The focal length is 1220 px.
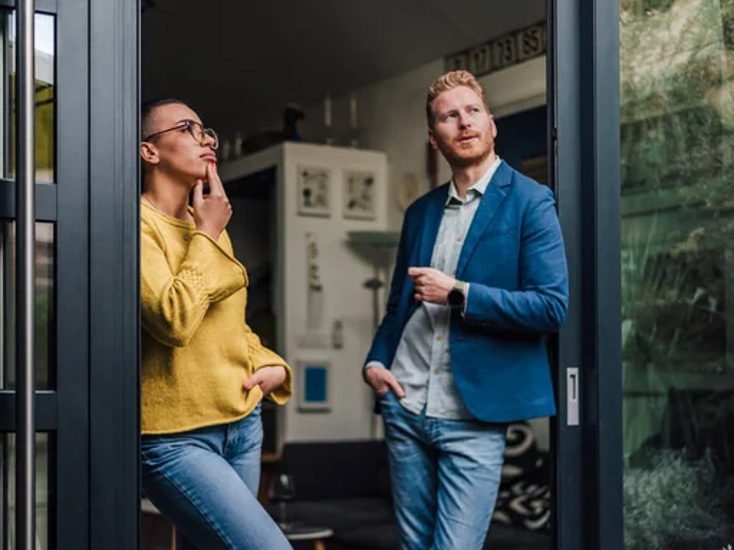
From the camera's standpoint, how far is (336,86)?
7.18 m

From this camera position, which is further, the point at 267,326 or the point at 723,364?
the point at 267,326

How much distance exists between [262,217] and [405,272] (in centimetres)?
430

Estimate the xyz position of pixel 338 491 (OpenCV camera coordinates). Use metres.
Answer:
(-0.14, 1.05, 5.93)

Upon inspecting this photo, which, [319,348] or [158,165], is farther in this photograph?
[319,348]

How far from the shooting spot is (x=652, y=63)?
327cm

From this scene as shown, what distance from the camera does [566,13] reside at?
302cm

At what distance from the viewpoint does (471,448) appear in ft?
9.28

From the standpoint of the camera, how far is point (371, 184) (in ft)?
23.1

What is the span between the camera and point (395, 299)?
3152 millimetres

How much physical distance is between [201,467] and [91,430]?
0.79 feet

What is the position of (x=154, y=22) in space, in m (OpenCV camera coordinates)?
(-1.09, -1.29, 6.25)

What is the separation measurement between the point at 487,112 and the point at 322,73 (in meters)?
4.11

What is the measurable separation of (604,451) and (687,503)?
1.61ft

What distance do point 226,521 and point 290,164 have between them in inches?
183

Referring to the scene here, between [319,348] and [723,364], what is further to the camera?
[319,348]

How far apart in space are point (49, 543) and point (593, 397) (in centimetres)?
136

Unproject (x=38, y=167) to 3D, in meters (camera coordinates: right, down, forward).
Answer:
(-0.60, -0.20, 2.22)

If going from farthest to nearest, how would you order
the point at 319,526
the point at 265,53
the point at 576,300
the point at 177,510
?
the point at 265,53
the point at 319,526
the point at 576,300
the point at 177,510

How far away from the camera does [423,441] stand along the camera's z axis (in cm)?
293

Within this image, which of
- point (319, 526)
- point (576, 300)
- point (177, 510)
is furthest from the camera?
point (319, 526)

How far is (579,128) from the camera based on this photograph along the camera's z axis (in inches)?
119

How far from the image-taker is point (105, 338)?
224cm
